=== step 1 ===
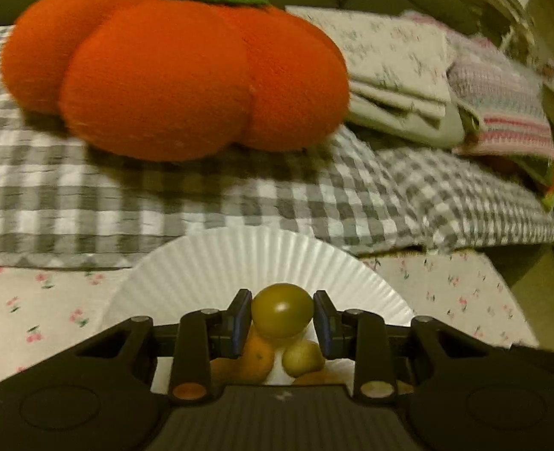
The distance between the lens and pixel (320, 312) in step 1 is 12.9 centimetres.
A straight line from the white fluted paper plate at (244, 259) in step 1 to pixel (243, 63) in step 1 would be 13.4 centimetres long.
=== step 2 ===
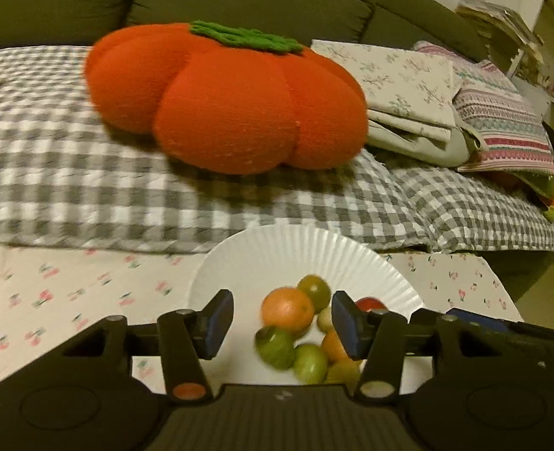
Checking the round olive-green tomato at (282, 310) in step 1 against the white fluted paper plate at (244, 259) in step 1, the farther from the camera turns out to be the white fluted paper plate.
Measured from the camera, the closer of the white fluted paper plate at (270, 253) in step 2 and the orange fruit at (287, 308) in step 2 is the orange fruit.
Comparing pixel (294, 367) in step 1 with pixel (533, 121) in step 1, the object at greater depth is pixel (533, 121) in step 1.
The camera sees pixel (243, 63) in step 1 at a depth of 19.6 centimetres.
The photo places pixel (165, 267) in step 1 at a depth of 18.4 centimetres.
